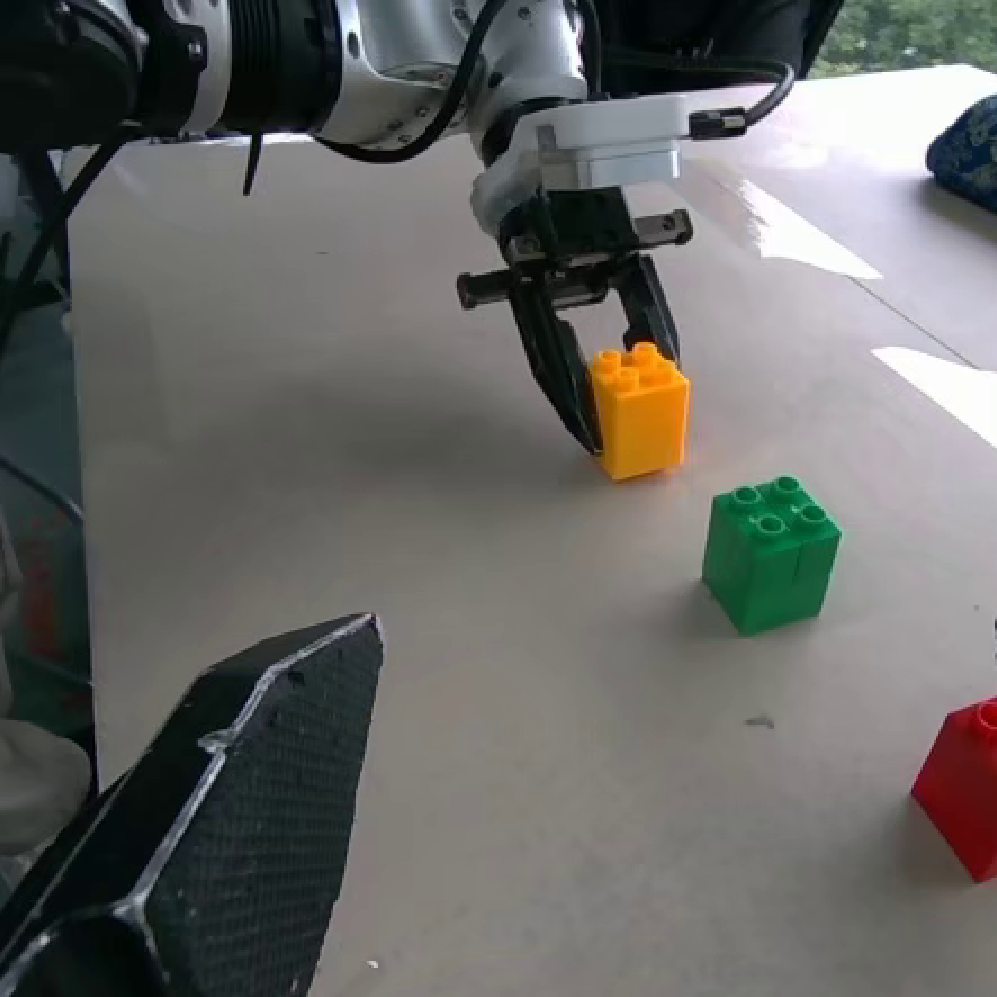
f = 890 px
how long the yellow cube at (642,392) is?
5.0 centimetres.
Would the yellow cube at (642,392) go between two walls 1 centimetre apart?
No.
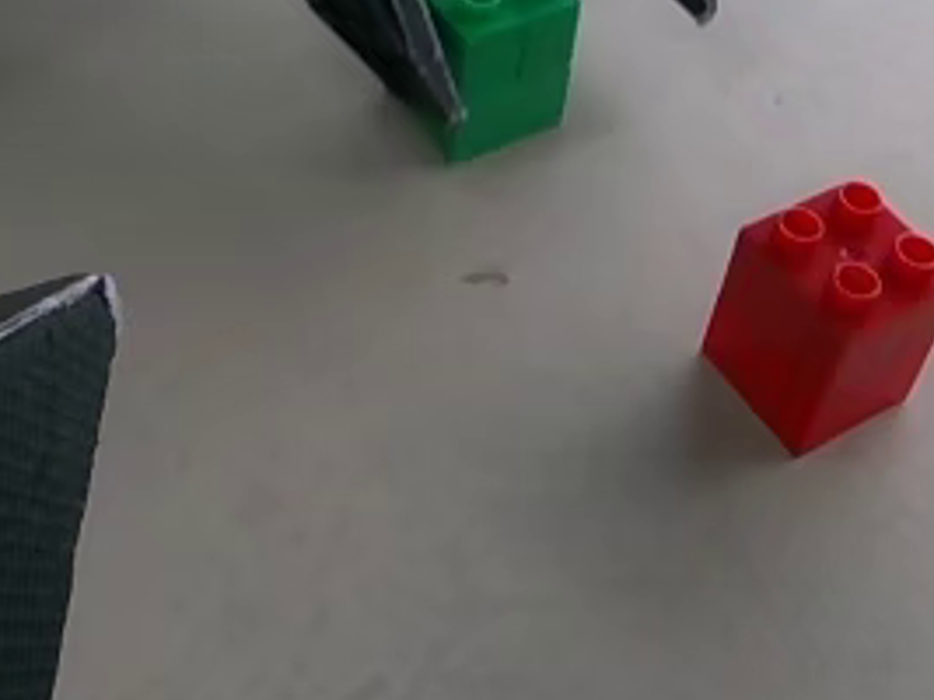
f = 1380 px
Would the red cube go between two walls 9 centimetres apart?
Yes.
